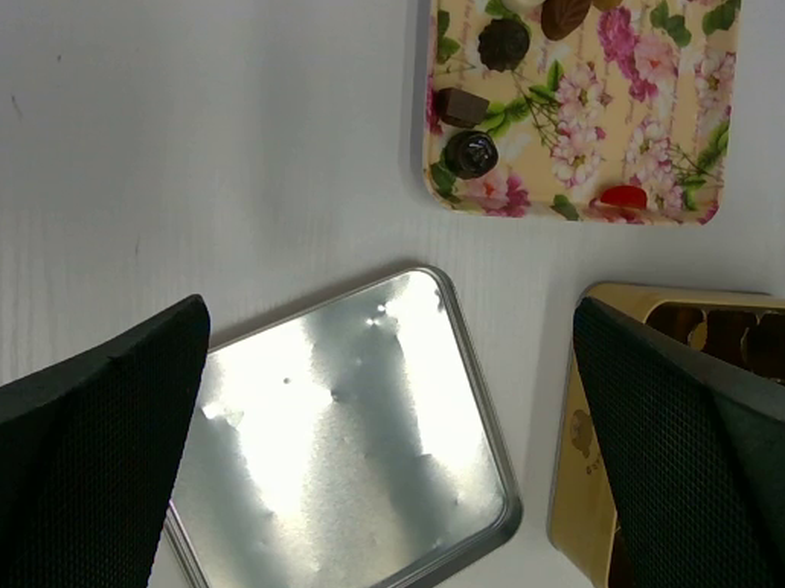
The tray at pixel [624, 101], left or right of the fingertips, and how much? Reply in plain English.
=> Seen from the wrist camera, the tray at pixel [624, 101] is offset from the fingertips by 6 inches right.
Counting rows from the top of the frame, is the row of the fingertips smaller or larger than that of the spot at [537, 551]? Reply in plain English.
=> The row number is smaller for the fingertips.
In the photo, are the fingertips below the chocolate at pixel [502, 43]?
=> Yes.
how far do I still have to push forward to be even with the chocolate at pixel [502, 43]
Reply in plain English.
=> In the pointing direction, the distance still to close between the jaws and the chocolate at pixel [502, 43] is 9 inches.
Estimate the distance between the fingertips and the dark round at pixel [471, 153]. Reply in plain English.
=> Measured from the fingertips, the dark round at pixel [471, 153] is 8 inches away.
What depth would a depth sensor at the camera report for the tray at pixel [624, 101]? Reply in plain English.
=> The camera is separated from the tray at pixel [624, 101] by 15 inches.
